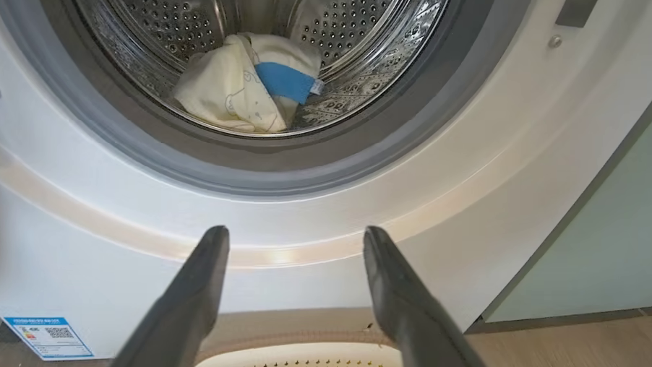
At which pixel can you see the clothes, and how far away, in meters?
(232,90), 0.366 meters

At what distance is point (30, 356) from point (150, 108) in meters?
0.443

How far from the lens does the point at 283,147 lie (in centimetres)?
32.9

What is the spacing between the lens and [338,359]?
41.0 cm

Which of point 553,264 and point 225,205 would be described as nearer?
point 225,205

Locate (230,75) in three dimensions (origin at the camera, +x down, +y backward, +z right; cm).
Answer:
(-11.2, -36.5, -9.8)

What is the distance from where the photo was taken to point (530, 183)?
32.9 cm

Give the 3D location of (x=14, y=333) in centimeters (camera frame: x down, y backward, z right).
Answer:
(18.0, -38.8, -37.1)

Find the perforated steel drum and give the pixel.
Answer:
[163, 6]

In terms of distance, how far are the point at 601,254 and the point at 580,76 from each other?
265 mm

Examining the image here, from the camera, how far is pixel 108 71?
10.04 inches

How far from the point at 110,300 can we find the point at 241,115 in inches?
9.37

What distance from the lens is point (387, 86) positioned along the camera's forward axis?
325 millimetres

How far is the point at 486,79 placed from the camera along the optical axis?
275mm

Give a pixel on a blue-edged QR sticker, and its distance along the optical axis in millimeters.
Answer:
[49,337], 390 millimeters

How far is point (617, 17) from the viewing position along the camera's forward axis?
24.4cm

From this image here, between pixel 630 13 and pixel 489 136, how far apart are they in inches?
4.65

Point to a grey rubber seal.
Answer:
(243, 166)

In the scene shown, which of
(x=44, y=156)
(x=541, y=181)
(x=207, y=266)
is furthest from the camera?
(x=541, y=181)

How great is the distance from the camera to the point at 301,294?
0.393m

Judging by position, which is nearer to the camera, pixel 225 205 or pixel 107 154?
pixel 107 154
